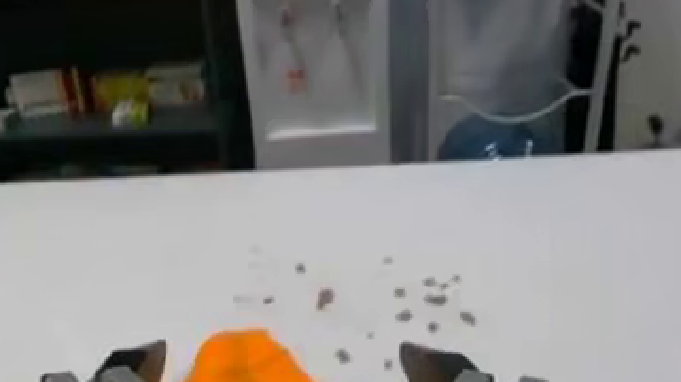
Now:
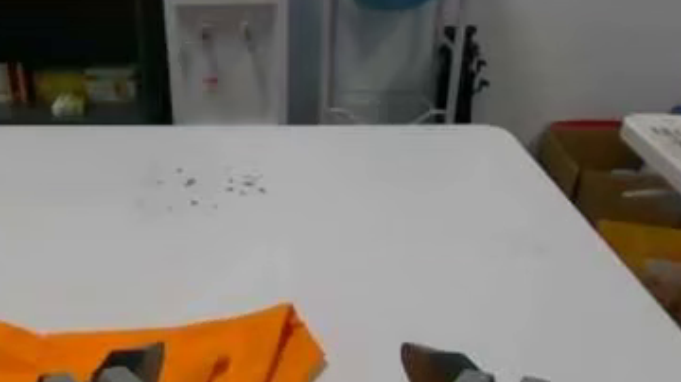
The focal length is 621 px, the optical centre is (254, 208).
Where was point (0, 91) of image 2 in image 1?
[56, 101]
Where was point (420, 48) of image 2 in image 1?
[546, 13]
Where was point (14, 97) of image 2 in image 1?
[70, 107]
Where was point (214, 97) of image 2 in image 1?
[300, 94]
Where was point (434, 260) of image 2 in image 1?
out of view
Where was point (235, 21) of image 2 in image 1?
out of view
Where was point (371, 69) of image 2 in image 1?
[484, 43]
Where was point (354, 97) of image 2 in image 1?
[470, 80]
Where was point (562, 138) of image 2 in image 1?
out of view
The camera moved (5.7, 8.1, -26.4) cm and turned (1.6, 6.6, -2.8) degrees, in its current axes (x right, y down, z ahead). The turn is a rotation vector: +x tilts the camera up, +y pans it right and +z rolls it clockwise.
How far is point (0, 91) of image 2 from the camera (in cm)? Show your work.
Same point in image 1: (56, 101)
Lens distortion: small
Without the rotation = (56, 101) rotated by (-1.6, -6.6, 2.8) degrees = (-20, 103)
Parallax in x = -20 − 0 = -20 px
Pixels from centre = -20 − 254 = -274 px
Depth = (focal length × move right − pixels from centre × move ahead) / parallax = (621 × 5.7 − (-274) × (-26.4)) / (-20) = (3539.7 − 7233.6) / (-20) = -3693.9 / (-20) = 184.7 cm
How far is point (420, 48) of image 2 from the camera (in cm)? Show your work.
Same point in image 1: (546, 13)
Lens distortion: small
Without the rotation = (546, 13) rotated by (-1.6, -6.6, 2.8) degrees = (469, 52)
Parallax in x = 469 − 420 = 49 px
Pixels from centre = 469 − 254 = 215 px
Depth = (focal length × move right − pixels from centre × move ahead) / parallax = (621 × 5.7 − 215 × (-26.4)) / 49 = (3539.7 − (-5676)) / 49 = 9215.7 / 49 = 188.1 cm
